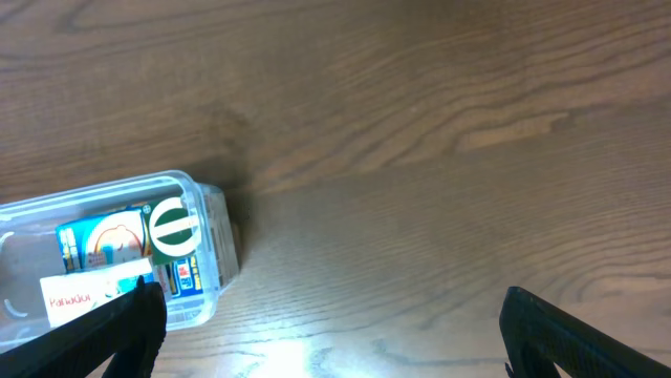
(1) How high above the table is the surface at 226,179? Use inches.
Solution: 0.0 in.
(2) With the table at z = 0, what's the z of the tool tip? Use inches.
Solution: 10.9 in.
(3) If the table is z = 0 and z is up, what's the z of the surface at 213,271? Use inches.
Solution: 2.9 in.
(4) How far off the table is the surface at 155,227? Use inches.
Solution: 2.4 in.
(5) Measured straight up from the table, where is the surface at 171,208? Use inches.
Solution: 2.4 in.
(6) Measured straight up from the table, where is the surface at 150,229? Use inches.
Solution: 2.4 in.
